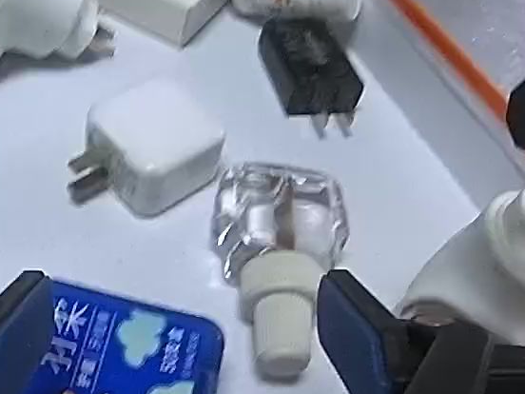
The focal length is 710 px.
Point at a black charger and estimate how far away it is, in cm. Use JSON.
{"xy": [308, 68], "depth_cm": 31.1}
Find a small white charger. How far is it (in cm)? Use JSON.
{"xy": [156, 149], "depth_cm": 25.1}
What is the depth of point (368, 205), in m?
0.29
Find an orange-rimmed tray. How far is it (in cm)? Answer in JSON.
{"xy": [429, 44], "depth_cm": 30.9}
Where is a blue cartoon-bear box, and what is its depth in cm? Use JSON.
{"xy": [115, 387], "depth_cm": 18.2}
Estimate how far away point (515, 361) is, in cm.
9.2
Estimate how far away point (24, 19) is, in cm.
28.4
